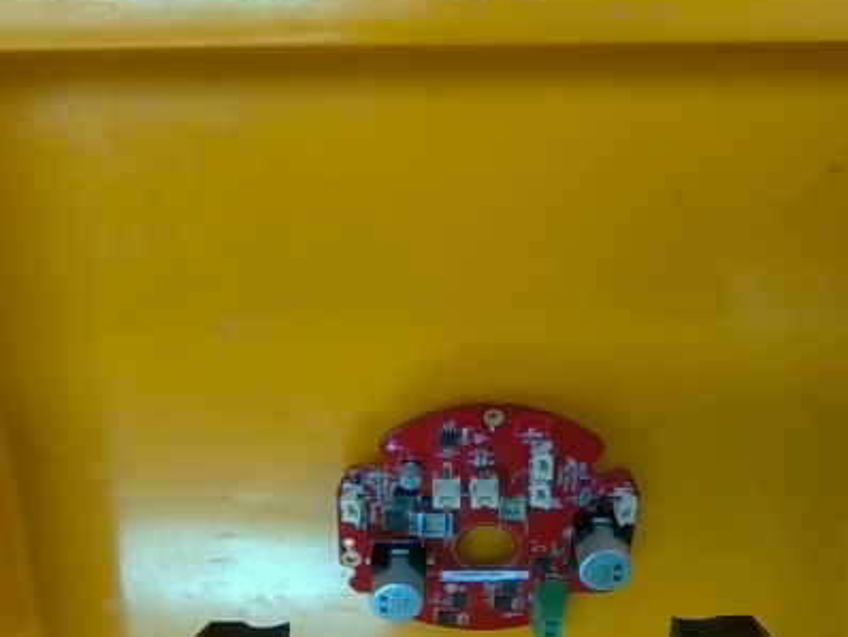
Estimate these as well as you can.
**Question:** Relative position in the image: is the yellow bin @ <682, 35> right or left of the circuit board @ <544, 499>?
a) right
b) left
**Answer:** a

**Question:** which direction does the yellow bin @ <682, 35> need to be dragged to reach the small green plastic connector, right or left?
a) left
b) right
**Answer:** a

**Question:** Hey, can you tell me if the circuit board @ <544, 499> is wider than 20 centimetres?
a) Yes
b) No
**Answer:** b

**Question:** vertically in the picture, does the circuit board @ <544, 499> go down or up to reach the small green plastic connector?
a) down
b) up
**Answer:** a

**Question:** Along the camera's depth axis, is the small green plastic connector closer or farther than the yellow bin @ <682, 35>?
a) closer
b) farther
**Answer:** b

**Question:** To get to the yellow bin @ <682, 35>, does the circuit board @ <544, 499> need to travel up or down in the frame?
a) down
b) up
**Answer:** b

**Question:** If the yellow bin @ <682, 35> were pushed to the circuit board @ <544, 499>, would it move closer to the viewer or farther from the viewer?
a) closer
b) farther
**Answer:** b

